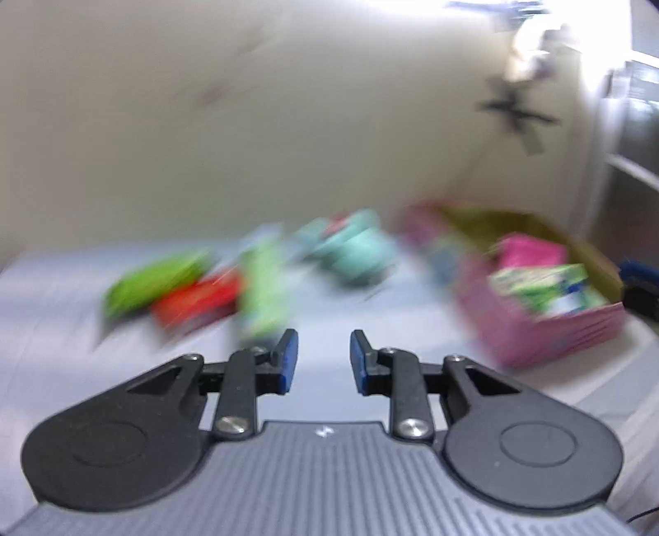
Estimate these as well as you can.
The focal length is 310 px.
Is the point at x=428, y=257 at less than 70 cm from the camera? Return a boolean. -> true
Give a pixel on the pink cardboard box, and its distance along the optical axis in cm. -> x=531, y=334, 23.6 cm
how far away is the point at x=410, y=414 from the camera in this shot
Answer in cm. -> 6.5 cm
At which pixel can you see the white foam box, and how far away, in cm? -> I don't see the white foam box anywhere in the frame.
